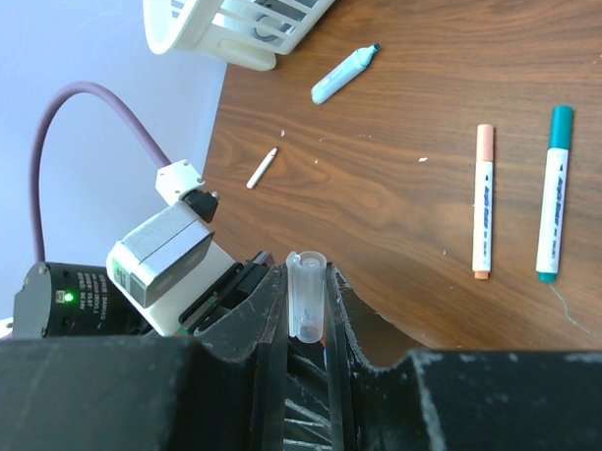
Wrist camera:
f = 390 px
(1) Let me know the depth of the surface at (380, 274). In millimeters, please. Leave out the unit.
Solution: 382
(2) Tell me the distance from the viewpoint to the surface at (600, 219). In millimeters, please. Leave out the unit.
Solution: 245
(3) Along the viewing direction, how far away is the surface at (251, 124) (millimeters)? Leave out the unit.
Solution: 600
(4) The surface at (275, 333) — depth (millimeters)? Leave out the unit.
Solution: 84
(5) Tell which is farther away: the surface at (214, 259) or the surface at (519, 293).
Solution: surface at (519, 293)
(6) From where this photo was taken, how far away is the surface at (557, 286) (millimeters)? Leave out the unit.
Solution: 261
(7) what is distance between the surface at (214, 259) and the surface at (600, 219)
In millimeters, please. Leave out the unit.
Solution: 247
